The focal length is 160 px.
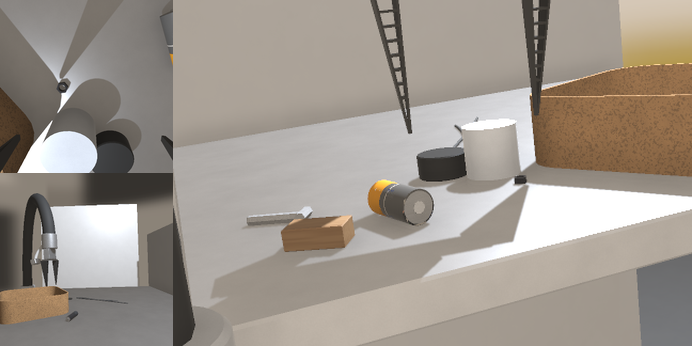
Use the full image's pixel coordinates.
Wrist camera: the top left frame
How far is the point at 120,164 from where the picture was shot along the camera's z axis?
6.35 inches

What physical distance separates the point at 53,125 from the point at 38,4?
10.6 cm

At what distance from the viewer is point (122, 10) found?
14.1 cm

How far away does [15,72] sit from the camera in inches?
6.22

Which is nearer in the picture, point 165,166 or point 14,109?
point 14,109

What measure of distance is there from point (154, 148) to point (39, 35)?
0.555ft

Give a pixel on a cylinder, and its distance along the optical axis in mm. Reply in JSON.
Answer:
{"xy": [70, 143], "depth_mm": 129}

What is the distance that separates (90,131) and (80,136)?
0.054ft

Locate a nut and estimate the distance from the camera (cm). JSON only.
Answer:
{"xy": [60, 90], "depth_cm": 15.9}

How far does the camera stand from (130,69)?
0.509 ft

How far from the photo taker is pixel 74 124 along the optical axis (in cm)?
13.7

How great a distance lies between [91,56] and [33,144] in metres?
0.115

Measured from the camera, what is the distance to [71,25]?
0.475 ft

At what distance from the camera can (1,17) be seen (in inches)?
5.67

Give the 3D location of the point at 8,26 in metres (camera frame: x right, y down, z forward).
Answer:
(-0.069, -0.053, 0.146)

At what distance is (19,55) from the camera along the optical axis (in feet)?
0.503

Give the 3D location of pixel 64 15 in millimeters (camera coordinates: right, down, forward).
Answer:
(-20, -62, 143)

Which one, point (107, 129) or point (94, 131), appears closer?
point (94, 131)

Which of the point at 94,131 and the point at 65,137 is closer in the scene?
the point at 65,137
